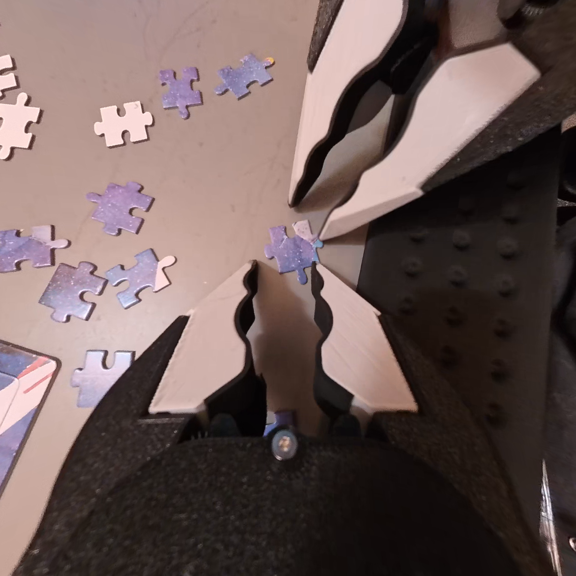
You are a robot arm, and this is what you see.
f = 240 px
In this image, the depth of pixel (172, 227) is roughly sixteen centimetres.
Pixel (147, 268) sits fifteen centimetres from the camera.
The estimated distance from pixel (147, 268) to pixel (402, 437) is sixteen centimetres.
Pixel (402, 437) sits six centimetres from the camera.
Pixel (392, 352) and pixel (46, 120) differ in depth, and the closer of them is pixel (392, 352).
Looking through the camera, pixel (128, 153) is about sixteen centimetres away.
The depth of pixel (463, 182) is fourteen centimetres.
